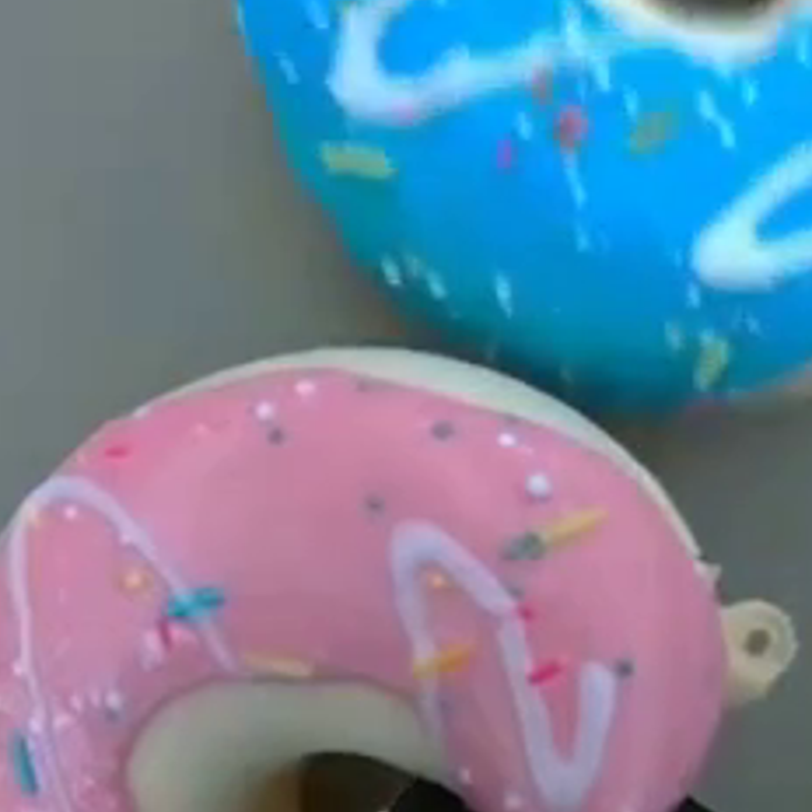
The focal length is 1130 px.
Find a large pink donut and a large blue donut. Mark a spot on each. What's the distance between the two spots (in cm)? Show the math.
Large pink donut: at (327, 663), depth ≈ 8.6 cm
Large blue donut: at (729, 138), depth ≈ 9.2 cm
Difference in the image plane ≈ 5.3 cm
Depth difference = 9.2 - 8.6 = 0.6 cm
Straight-line distance = sqrt(difference in the image plane^2 + depth difference^2) = sqrt(5.3^2 + 0.6^2) = 5.3 cm
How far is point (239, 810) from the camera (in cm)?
9.7
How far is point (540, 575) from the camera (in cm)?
8.2
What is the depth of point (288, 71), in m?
0.096
